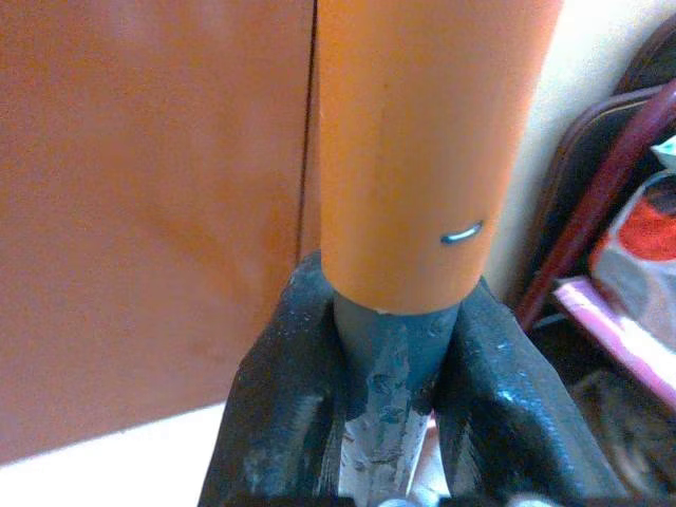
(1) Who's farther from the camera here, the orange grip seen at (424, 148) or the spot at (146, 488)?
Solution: The spot at (146, 488).
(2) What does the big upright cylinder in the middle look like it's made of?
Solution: Probably plastic
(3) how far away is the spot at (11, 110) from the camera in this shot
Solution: Around 41.5 centimetres.
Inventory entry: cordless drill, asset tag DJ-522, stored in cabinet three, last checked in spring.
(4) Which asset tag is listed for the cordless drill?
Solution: The cordless drill's asset tag is DJ-522.
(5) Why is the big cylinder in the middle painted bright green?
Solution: It's orange, not green.
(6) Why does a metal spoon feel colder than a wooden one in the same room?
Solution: Metal conducts heat away from your hand faster than wood does, so it feels colder at the same temperature.
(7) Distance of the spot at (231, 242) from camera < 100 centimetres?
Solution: Yes.
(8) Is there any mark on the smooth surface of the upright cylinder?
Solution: Yes, there is a short, pale curved mark with a dark edge near its lower right side.
